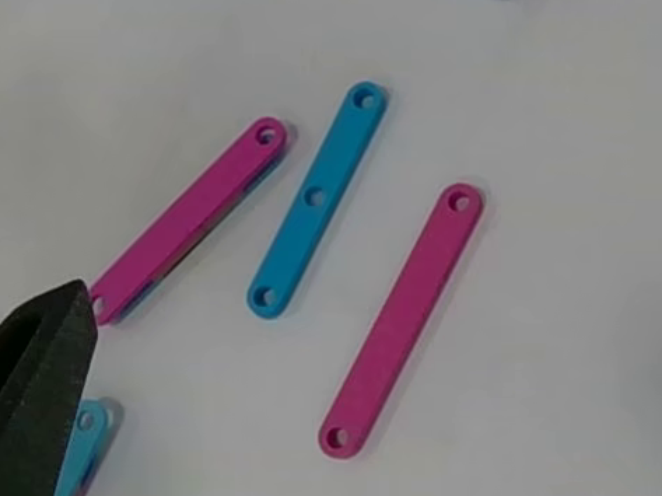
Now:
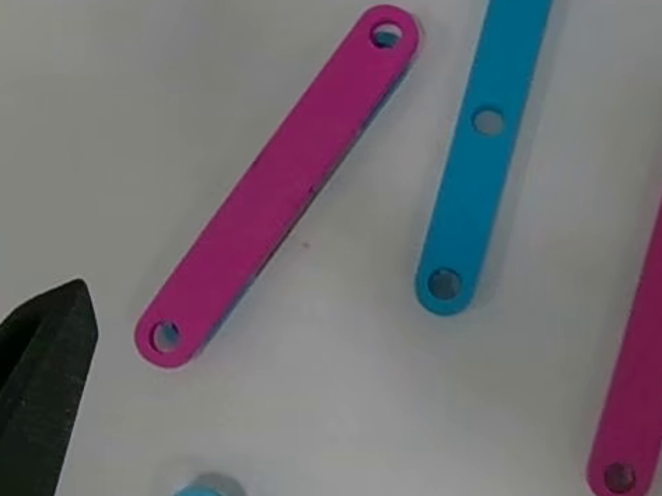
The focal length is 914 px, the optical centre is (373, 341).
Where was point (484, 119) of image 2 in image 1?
[315, 196]
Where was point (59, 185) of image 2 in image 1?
[70, 206]
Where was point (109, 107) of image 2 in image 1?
[109, 162]
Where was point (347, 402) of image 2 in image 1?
[196, 365]
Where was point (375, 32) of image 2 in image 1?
[260, 134]
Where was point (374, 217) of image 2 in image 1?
[240, 250]
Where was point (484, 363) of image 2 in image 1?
[281, 352]
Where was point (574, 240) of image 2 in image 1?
[354, 281]
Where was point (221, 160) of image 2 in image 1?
[162, 203]
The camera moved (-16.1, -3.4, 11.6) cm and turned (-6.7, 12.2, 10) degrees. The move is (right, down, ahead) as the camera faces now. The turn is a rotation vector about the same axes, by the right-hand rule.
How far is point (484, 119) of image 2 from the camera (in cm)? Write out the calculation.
In image 1: (315, 196)
Lens distortion: small
Without the rotation = (315, 196) rotated by (6.7, -12.2, -10) degrees = (74, 107)
Parallax in x = 74 - 484 = -410 px
Pixels from centre = 74 - 373 = -299 px
Depth = (focal length × move right - pixels from centre × move ahead) / parallax = (914 × (-16.1) - (-299) × 11.6) / (-410) = (-14715.4 - (-3468.4)) / (-410) = -11247 / (-410) = 27.4 cm
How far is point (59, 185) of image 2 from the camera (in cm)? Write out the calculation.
In image 1: (70, 206)
Lens distortion: small
Without the rotation = (70, 206) rotated by (6.7, -12.2, -10) degrees = (-208, 155)
Parallax in x = -208 - 59 = -267 px
Pixels from centre = -208 - 373 = -581 px
Depth = (focal length × move right - pixels from centre × move ahead) / parallax = (914 × (-16.1) - (-581) × 11.6) / (-267) = (-14715.4 - (-6739.6)) / (-267) = -7975.8 / (-267) = 29.9 cm
